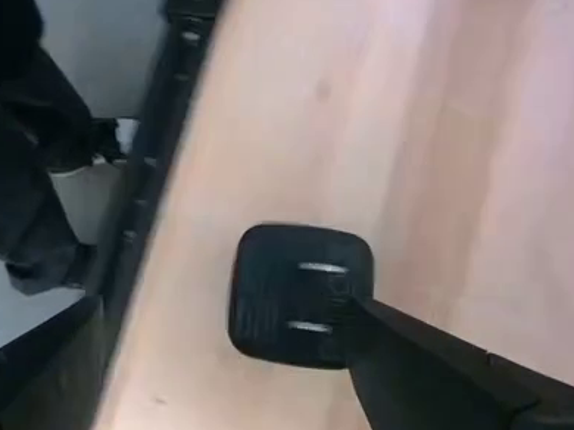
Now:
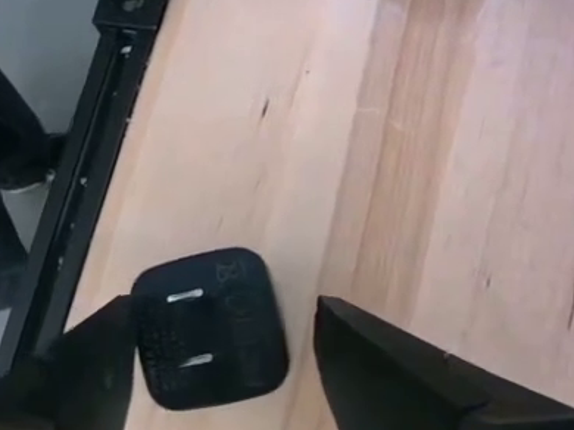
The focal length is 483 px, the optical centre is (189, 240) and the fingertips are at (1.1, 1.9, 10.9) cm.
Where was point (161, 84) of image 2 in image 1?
[225, 68]
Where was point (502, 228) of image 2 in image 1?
[556, 208]
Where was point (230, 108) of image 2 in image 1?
[292, 91]
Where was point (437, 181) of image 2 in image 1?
[493, 159]
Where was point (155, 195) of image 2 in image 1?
[218, 174]
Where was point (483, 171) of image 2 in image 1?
[540, 150]
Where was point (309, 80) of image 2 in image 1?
[368, 63]
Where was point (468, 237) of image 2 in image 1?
[522, 216]
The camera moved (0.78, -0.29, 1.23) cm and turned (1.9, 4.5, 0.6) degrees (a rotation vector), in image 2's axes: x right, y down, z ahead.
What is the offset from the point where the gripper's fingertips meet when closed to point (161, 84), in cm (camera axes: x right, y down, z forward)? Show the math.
In image 1: (225, 68)
Lens distortion: small
With the camera's turn undone = (225, 68) rotated by (-1.9, -4.5, -0.6) degrees = (185, 86)
Shift in x = 185 − 161 = 24 px
Pixels from centre = 185 − 189 = -4 px
Depth = (focal length × move right − pixels from centre × move ahead) ÷ shift = (483 × 0.78 − (-4) × 1.23) ÷ 24 = (376.74 − (-4.92)) ÷ 24 = 381.66 ÷ 24 = 15.9 cm
Right of the camera = (x − centre x) × depth ÷ focal length = (161 − 189) × 15.9 ÷ 483 = -0.9 cm
Down from the camera = (y − centre y) × depth ÷ focal length = (84 − 240) × 15.9 ÷ 483 = -5.1 cm
Offset = (right, down, depth) − fingertips = (-0.9, -5.1, 15.9) − (1.1, 1.9, 10.9) = (-2.0, -7.0, 5.0) cm
If I closed now, would that point be between the fingertips? no
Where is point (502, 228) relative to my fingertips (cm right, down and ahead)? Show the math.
In image 1: (556, 208)
Lens distortion: small
With the camera's turn undone = (556, 208) rotated by (-1.9, -4.5, -0.6) degrees = (499, 222)
Shift in y = 222 − 228 = -6 px, too small to triangulate
Estimated depth ≈ 13.0 cm
Right of the camera = (x − centre x) × depth ÷ focal length = (502 − 189) × 13.0 ÷ 483 = 8.4 cm
Down from the camera = (y − centre y) × depth ÷ focal length = (228 − 240) × 13.0 ÷ 483 = -0.3 cm
Offset = (right, down, depth) − fingertips = (8.4, -0.3, 13.0) − (1.1, 1.9, 10.9) = (7.3, -2.2, 2.1) cm
If I closed now, would that point be between the fingertips? no
